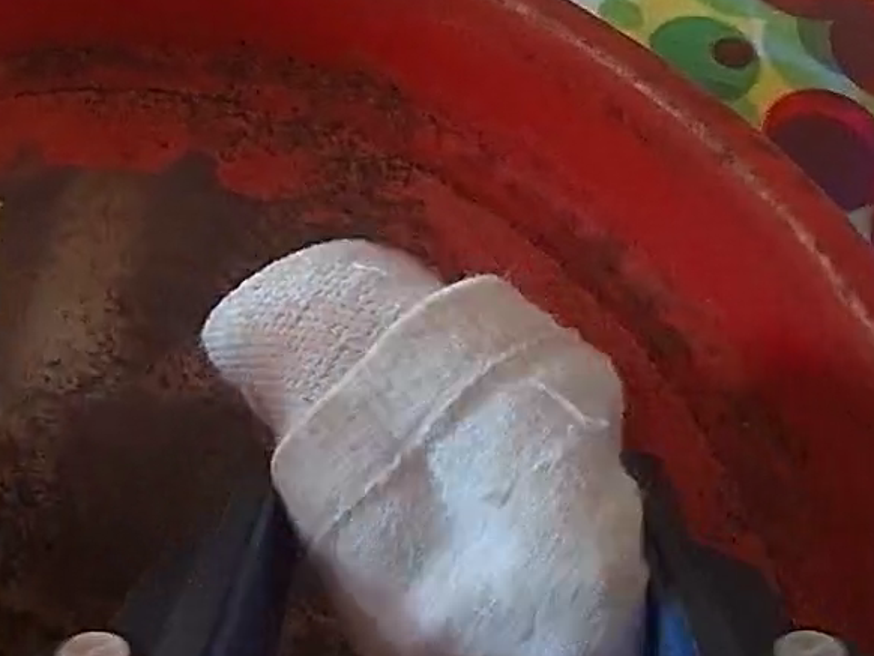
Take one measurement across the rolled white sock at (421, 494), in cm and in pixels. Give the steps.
Physical size ≈ 3.9 cm
Endpoints: (304, 552), (622, 398)
Apparent size = √((622 − 304)² + (552 − 398)²) = 353 px
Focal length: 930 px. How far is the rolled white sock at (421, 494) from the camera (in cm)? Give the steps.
Distance = focal length × physical size ÷ apparent size = 930 × 3.9 ÷ 353 = 10.3 cm
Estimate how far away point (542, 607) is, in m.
0.087
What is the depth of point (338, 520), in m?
0.095
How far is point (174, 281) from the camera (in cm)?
15.4
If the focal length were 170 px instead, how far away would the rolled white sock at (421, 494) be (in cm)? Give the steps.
Distance = focal length × physical size ÷ apparent size = 170 × 3.9 ÷ 353 = 1.9 cm
